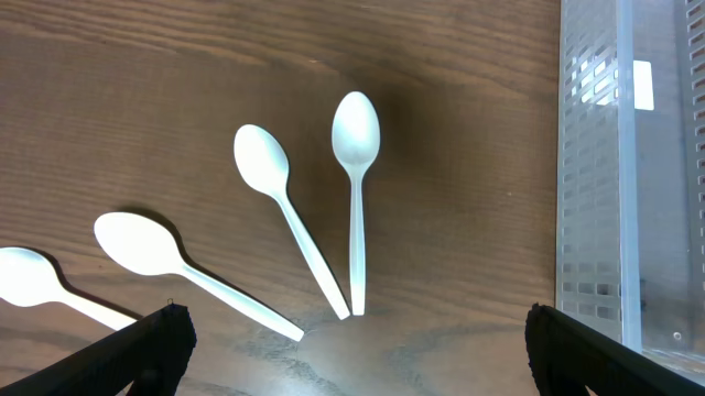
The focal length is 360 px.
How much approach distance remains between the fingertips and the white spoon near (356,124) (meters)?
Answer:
0.205 meters
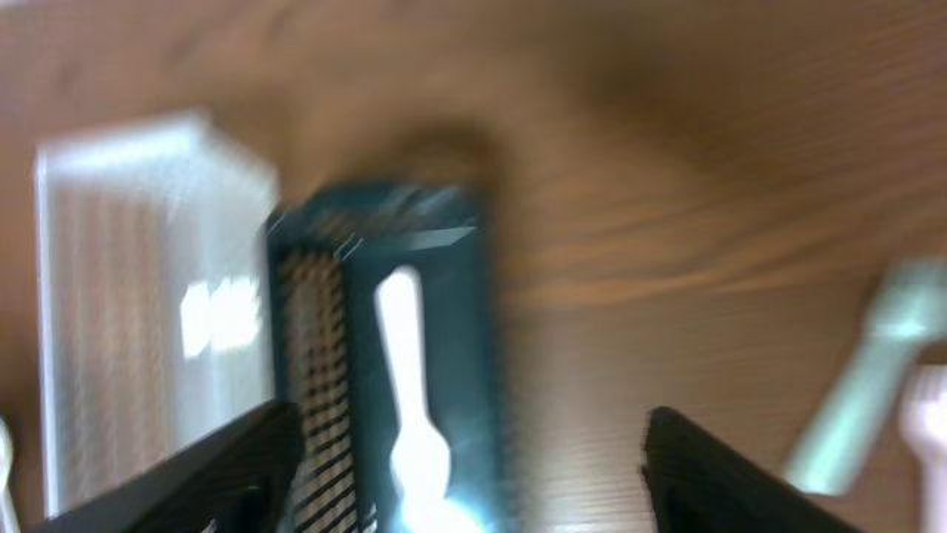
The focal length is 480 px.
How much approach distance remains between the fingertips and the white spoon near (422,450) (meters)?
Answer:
0.177 meters
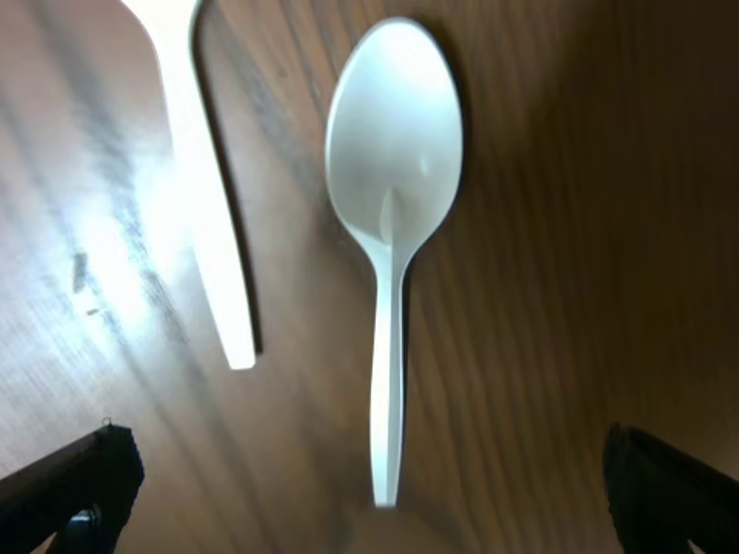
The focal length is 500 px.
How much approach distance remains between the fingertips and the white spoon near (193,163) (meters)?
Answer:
0.074 meters
